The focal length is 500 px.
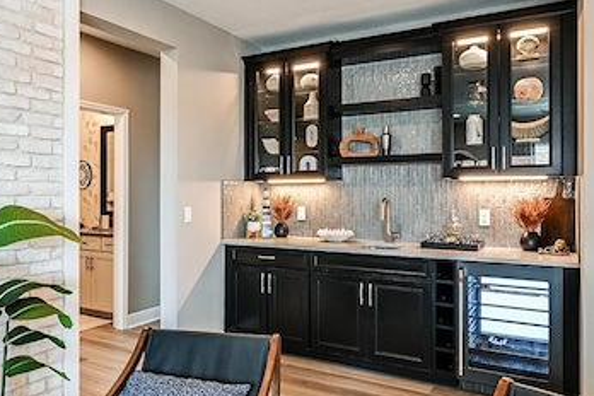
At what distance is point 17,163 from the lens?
2.76 meters

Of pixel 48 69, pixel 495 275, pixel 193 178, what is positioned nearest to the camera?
pixel 48 69

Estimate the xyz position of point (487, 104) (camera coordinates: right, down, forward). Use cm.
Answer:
(142, -70, 384)

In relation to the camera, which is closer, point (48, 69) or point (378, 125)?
point (48, 69)

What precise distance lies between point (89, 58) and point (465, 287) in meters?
3.84

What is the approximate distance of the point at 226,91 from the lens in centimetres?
460

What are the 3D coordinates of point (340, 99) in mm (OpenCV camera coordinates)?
(394, -914, 4676)

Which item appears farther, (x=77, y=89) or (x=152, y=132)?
(x=152, y=132)

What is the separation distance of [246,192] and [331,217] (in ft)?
2.84

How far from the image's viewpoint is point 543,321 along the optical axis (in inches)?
132

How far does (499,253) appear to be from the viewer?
12.2 feet

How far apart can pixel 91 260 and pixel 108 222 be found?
45 cm

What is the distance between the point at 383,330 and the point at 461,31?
237cm

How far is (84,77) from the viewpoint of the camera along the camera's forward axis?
14.9 feet

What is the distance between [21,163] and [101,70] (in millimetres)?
2252

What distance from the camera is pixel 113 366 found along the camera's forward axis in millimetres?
3998

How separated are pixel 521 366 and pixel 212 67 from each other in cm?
338

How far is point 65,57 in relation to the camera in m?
3.02

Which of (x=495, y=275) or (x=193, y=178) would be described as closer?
(x=495, y=275)

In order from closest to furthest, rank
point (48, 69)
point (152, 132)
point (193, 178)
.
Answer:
1. point (48, 69)
2. point (193, 178)
3. point (152, 132)

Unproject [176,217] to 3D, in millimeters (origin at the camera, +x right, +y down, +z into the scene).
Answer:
(-985, 159, 4022)

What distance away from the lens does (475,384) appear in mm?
3618

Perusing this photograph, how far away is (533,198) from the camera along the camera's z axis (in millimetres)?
3950
